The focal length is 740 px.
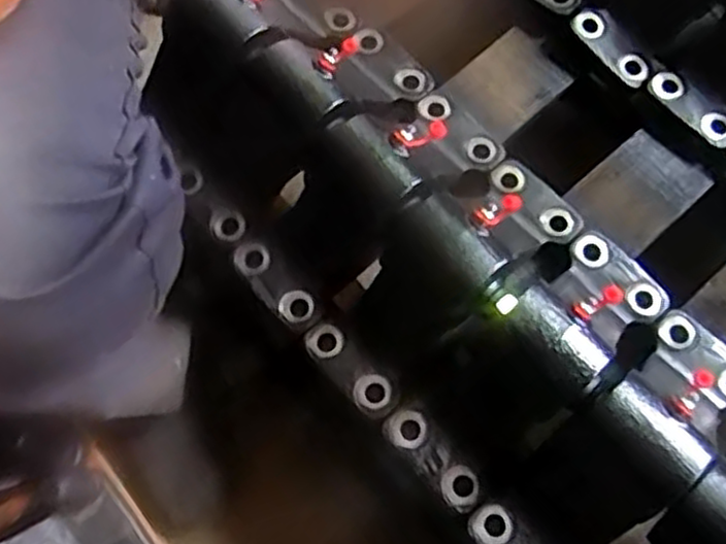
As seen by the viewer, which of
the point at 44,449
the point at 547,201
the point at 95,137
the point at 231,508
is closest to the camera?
the point at 95,137

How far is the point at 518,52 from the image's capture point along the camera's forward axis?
0.631 meters

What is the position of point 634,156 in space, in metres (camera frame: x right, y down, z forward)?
(0.220, -0.094, 0.598)

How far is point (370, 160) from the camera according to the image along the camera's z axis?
512 mm

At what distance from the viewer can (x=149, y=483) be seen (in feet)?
1.895

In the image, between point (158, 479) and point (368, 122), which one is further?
point (158, 479)

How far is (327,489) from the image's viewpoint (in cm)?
61.8

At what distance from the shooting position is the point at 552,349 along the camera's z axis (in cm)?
46.1

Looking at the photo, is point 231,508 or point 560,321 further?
point 231,508

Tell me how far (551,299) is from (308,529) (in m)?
0.291

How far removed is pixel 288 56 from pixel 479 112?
0.169m

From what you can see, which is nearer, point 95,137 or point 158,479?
point 95,137

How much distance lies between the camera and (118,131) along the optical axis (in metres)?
0.287

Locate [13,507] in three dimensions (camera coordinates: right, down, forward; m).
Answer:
(-0.232, 0.157, 0.492)

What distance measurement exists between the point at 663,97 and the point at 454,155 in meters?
0.187

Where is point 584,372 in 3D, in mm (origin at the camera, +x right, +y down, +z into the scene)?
(137, 62, 458)

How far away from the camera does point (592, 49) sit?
62.5 cm

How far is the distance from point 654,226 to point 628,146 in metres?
0.073

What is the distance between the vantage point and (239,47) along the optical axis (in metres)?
0.554

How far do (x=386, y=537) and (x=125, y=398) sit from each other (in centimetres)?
25.8

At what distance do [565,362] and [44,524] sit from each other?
1.133 ft

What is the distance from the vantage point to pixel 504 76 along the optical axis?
24.75 inches

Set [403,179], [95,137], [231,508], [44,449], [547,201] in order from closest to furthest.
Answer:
[95,137], [44,449], [403,179], [547,201], [231,508]
